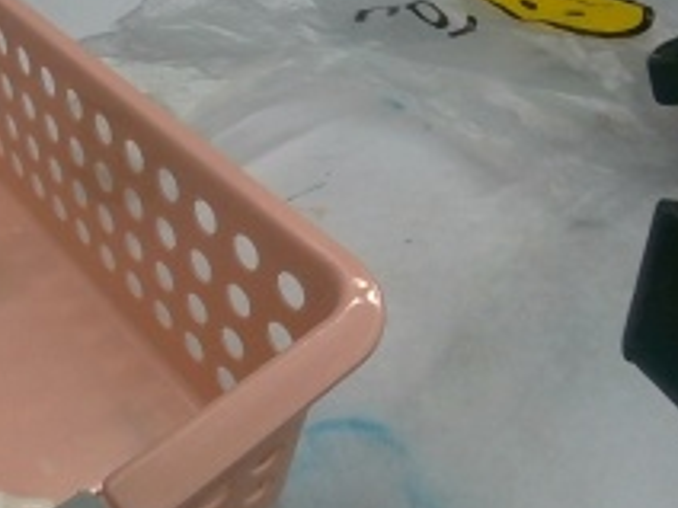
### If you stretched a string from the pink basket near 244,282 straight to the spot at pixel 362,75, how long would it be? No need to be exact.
9in

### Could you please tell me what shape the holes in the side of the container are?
Round or oval

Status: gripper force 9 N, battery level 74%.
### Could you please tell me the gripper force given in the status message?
The gripper force is 9 N.

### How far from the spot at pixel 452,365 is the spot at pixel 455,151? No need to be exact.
5in

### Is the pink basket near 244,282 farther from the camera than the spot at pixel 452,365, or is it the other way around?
the spot at pixel 452,365

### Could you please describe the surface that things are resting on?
It is a whitish surface with some blue marks, and part of it looks like a wrinkled, shiny plastic sheet.

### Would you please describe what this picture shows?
A pink plastic basket with perforated sides sits on a whitish surface, with part of a yellow drawing at the top and dark objects at the right edge.

